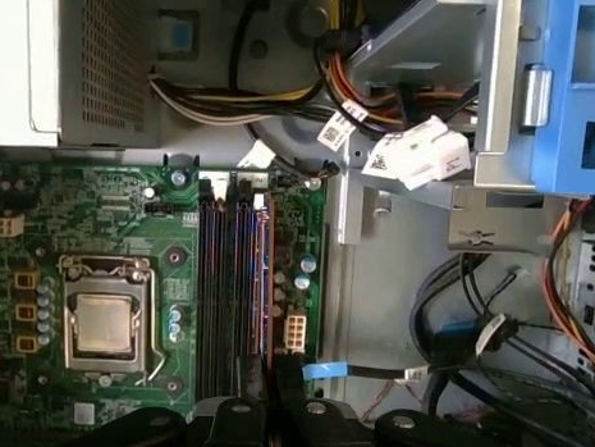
To close the gap between the white tag at (260, 155) and the square silver processor at (104, 328) by moving only the white tag at (260, 155), which way should the arm slide it in the image, left or right?

Left

If you stood behind the lens, would the white tag at (260, 155) be on your right compared to the square silver processor at (104, 328)?

Yes

